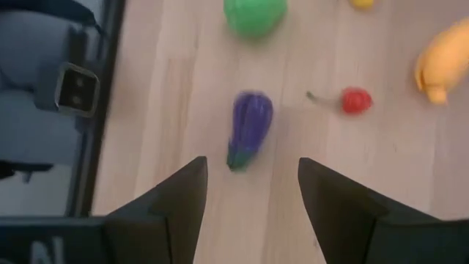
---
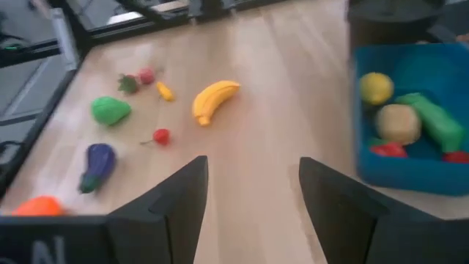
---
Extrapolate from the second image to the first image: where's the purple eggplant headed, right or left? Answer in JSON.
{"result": "right"}

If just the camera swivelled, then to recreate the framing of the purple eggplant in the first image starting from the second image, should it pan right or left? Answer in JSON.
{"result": "left"}

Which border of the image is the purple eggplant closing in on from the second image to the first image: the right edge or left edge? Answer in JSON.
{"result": "right edge"}

